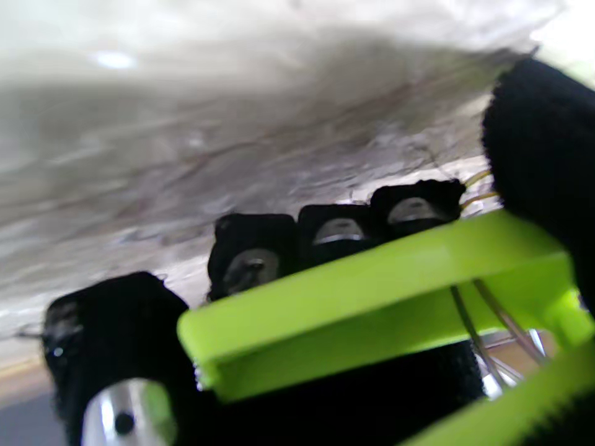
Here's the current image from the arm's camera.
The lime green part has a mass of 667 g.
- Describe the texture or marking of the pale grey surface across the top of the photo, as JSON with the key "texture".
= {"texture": "uneven, with darker streaks"}
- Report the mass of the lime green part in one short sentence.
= The lime green part has a mass of 667 g.
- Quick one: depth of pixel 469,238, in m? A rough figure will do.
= 0.07
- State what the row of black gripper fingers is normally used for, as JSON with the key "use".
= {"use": "gripping and holding objects"}
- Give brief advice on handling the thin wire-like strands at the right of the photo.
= Avoid snagging or bending them.
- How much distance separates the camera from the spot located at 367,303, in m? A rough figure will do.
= 0.07
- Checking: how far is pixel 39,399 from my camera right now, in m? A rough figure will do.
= 0.36
